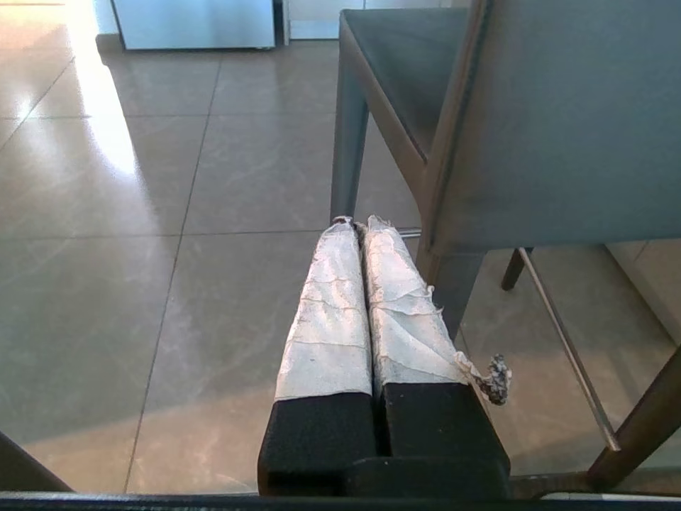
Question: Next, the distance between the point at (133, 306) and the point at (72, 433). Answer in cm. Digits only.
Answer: 27

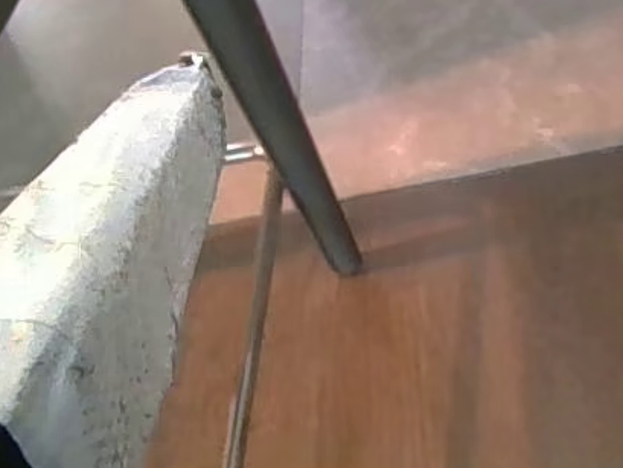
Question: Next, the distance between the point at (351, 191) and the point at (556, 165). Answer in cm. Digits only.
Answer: 22

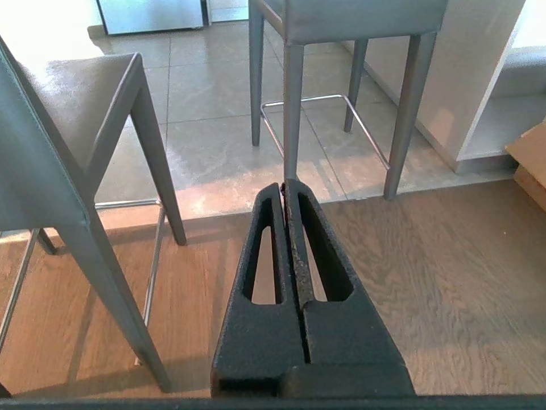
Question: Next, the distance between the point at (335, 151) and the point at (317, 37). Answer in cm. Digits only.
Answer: 64

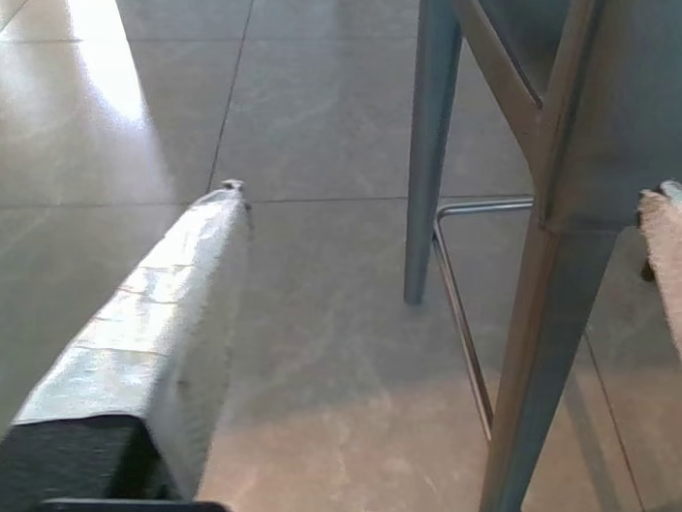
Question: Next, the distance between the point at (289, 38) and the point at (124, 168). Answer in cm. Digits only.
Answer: 57

